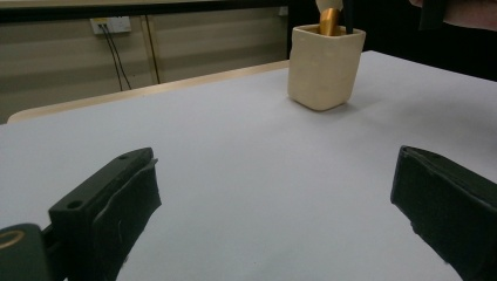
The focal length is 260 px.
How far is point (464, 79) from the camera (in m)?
0.51
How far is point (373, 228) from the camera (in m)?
0.21
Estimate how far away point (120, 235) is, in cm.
7.1
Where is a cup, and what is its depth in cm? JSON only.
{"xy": [325, 55], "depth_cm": 33.1}
